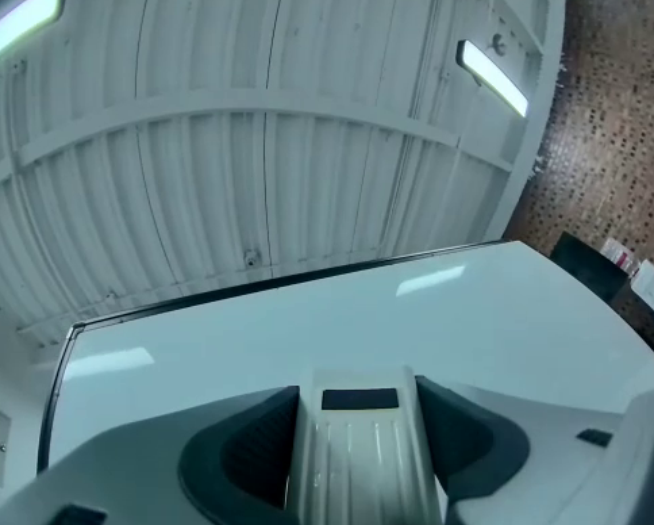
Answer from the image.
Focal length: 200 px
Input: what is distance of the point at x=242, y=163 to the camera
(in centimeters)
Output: Approx. 116.9 centimeters
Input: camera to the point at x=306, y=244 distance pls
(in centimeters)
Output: Approx. 164.7 centimeters
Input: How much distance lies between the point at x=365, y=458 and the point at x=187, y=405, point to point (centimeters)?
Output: Approx. 15.9 centimeters
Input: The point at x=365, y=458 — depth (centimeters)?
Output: Approx. 6.2 centimeters
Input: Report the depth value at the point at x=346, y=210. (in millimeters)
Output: Approx. 1620 millimeters
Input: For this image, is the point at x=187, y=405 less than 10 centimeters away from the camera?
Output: No
